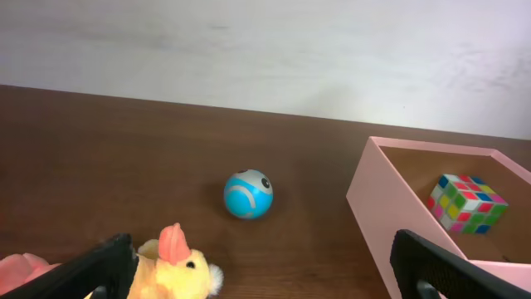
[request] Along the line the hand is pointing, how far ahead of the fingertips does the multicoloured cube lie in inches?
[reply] 7.9 inches
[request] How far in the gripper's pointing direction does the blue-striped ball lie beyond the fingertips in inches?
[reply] 7.0 inches
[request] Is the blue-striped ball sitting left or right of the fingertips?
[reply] left
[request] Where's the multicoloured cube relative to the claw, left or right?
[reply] right
